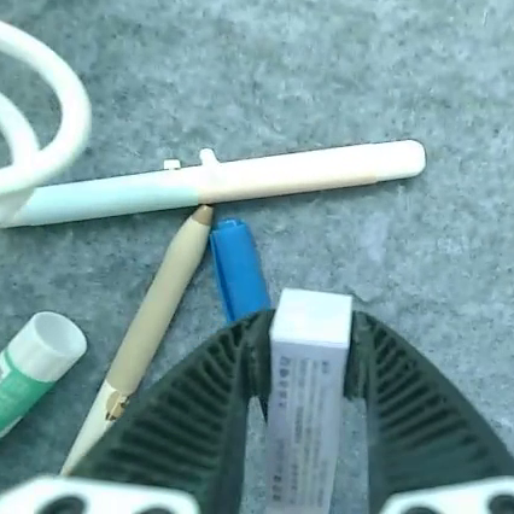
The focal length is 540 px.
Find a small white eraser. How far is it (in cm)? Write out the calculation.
Position in the image: (305, 406)
Endpoints: (267, 400), (342, 407)
Size in the image = √((342 − 267)² + (407 − 400)²) = 75 px
Physical size ≈ 1.6 cm
Distance = focal length × physical size / size in the image = 540 × 1.6 / 75 = 11.5 cm
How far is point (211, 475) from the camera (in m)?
0.080
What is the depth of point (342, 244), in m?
0.178
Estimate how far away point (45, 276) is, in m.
0.184
